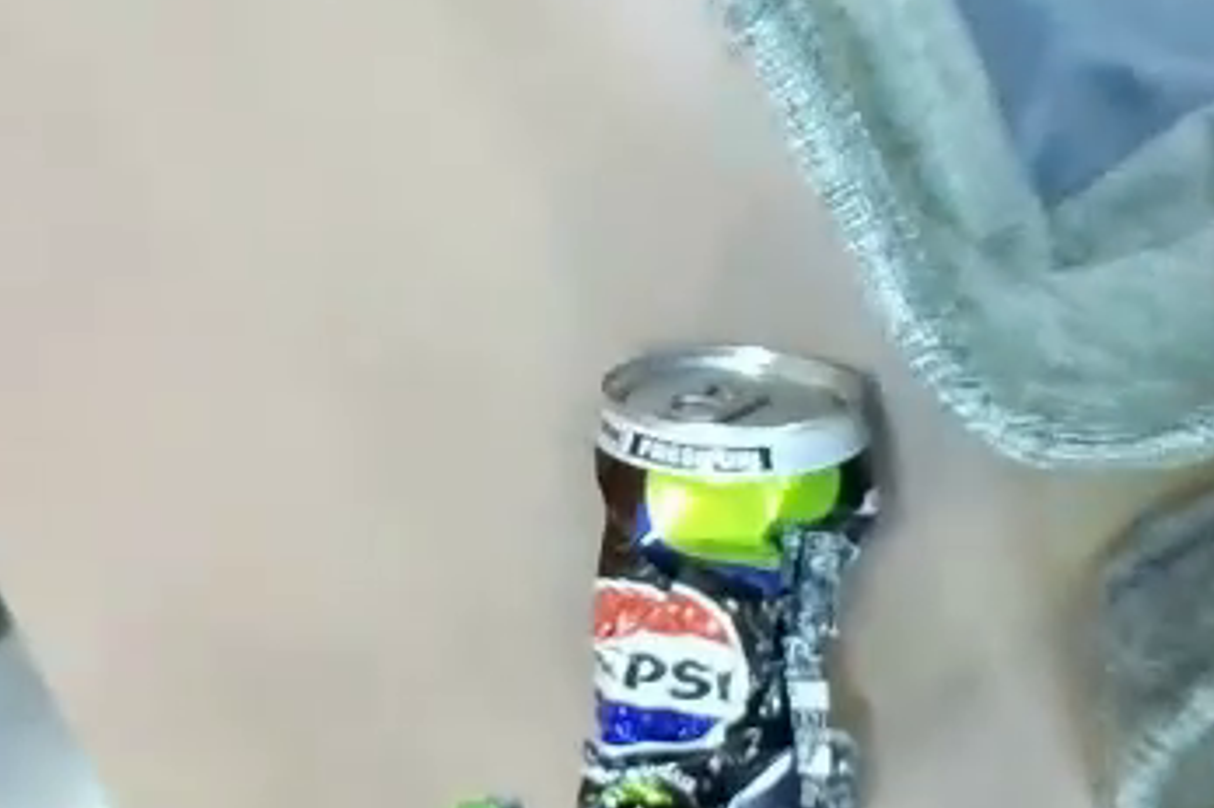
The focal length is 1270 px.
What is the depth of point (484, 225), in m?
0.293
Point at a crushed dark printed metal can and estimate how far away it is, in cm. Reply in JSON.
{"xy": [729, 624], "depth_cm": 26.2}
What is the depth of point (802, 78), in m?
0.162
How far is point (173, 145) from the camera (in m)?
0.312
